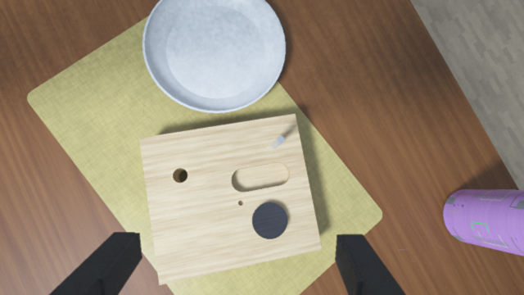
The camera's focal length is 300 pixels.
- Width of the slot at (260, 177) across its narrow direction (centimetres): 2.6
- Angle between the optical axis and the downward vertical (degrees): 10
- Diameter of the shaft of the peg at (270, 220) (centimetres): 3.8
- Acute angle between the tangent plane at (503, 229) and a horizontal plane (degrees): 90
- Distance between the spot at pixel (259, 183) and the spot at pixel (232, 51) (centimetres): 17.0
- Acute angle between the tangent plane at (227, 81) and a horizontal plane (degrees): 0
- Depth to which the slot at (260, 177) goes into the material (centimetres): 1.2
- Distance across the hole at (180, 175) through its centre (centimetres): 1.6
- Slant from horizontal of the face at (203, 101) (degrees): 31
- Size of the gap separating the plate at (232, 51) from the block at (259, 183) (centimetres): 1.7
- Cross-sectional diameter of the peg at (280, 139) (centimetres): 0.7
